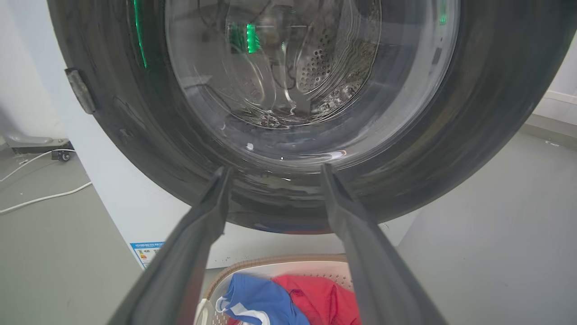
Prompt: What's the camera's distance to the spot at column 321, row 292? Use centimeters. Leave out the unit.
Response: 35.6

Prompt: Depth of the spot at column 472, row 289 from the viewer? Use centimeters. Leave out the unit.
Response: 50.4

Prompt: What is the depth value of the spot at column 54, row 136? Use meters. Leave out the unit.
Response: 0.845

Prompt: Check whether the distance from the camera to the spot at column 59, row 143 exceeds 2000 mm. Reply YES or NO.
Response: NO

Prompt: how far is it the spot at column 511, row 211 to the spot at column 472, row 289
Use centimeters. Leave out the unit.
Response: 41.1

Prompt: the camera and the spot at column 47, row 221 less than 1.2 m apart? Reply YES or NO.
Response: YES

